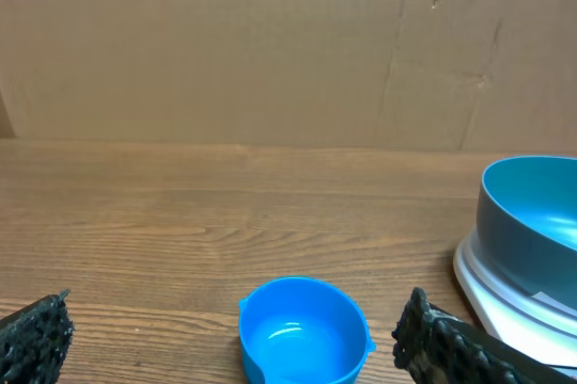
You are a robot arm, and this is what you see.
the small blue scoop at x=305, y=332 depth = 27.7 centimetres
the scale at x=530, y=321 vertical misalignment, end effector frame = Down 13.1 centimetres
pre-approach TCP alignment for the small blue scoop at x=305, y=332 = Right 5.2 centimetres / down 15.0 centimetres
